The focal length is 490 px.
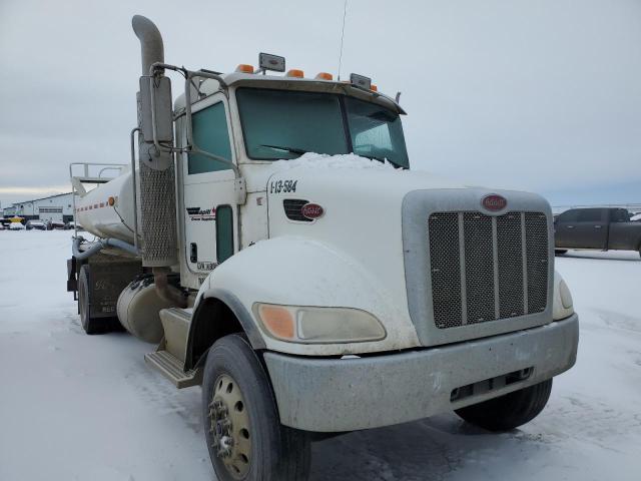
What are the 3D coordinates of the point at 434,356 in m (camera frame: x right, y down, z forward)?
(0.55, 0.56, 2.36)

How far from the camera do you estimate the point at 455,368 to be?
2.42m

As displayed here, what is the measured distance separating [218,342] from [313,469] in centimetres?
103

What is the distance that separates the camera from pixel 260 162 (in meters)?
3.48

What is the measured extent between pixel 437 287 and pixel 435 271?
0.08 meters

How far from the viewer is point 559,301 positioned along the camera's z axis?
312cm

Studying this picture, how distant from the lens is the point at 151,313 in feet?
16.8

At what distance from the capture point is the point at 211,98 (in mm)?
3781

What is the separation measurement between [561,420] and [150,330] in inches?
154

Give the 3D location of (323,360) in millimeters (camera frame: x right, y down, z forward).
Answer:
(12, 555, 2262)

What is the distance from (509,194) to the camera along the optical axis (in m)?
2.77

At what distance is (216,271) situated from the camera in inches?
117

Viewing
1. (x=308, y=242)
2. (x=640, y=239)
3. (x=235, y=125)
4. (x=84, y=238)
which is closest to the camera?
(x=308, y=242)

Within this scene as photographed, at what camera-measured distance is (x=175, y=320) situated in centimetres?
396

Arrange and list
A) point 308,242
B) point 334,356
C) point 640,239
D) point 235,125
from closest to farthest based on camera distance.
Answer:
point 334,356, point 308,242, point 235,125, point 640,239

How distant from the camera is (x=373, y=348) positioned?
2.34 meters

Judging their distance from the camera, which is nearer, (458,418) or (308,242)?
(308,242)

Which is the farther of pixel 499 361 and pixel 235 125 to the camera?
pixel 235 125

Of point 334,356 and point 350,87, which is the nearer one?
point 334,356

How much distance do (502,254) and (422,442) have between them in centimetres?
158

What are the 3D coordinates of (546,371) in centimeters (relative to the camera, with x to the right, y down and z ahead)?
(131, 76, 282)

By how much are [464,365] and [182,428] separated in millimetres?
2255

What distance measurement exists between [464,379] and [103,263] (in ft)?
18.2
